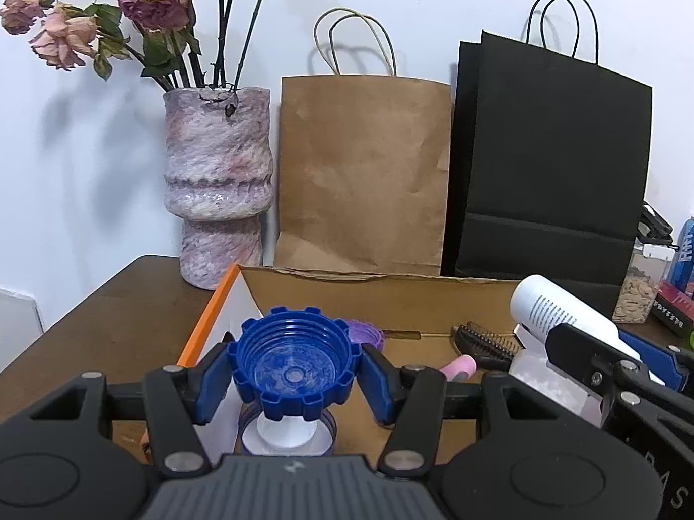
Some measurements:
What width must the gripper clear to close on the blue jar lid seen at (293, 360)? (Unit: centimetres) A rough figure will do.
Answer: ~5 cm
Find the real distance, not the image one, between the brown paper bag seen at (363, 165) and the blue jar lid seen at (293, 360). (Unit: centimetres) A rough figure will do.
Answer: ~32 cm
